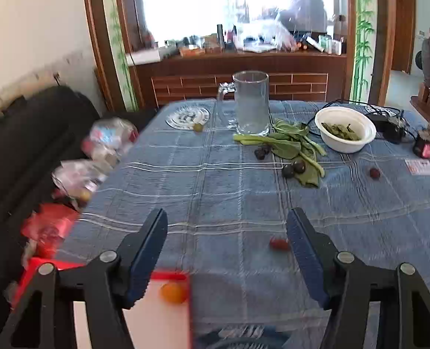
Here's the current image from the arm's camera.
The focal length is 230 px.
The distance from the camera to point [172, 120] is 62.0 cm.
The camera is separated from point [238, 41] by 104.8 cm.
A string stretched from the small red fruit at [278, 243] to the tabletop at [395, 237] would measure 20.1 cm.
